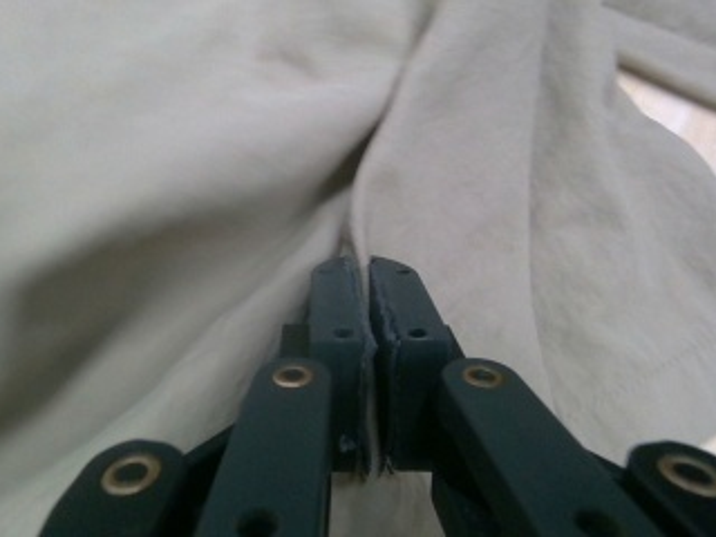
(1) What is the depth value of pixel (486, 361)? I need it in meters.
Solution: 0.075
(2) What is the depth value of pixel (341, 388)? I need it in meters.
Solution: 0.080
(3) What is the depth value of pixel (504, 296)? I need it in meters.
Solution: 0.124
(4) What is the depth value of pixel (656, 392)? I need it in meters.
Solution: 0.121
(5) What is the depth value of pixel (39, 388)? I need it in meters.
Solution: 0.089
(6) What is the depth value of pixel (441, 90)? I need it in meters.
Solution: 0.152
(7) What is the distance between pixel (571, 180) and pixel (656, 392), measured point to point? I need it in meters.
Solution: 0.070
